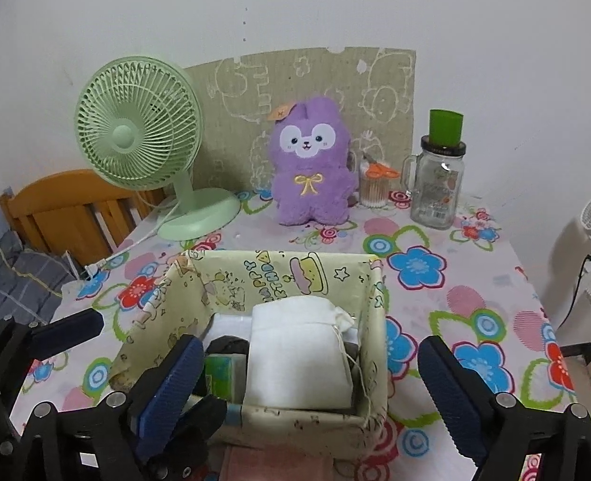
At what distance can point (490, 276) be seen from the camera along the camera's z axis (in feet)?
1.099

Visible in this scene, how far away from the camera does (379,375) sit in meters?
0.158

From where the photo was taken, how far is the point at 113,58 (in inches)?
18.57

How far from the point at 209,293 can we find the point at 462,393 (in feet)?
0.911

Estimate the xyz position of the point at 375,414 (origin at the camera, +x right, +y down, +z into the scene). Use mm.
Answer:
(44, 96, 136)

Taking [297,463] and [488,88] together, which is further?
[488,88]

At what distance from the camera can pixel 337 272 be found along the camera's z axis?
262 mm

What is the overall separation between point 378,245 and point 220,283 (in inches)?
9.46

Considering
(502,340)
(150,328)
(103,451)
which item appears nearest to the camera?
(103,451)

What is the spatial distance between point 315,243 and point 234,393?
0.276 metres

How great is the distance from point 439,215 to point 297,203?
0.744 feet

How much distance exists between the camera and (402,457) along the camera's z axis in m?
0.181

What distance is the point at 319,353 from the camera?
185 millimetres

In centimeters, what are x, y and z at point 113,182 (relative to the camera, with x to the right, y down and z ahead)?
(-30.2, -10.0, 40.9)

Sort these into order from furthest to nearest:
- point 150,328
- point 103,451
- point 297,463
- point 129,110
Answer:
1. point 129,110
2. point 150,328
3. point 297,463
4. point 103,451

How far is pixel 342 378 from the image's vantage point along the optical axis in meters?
0.173

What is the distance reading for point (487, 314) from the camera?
0.286 meters

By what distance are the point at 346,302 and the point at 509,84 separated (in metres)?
0.514

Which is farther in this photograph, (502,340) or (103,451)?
(502,340)

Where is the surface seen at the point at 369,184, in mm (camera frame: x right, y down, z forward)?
(127, -98, 486)

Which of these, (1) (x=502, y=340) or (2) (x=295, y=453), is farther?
(1) (x=502, y=340)

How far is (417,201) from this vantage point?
1.420 feet

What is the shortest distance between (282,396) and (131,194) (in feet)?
2.134
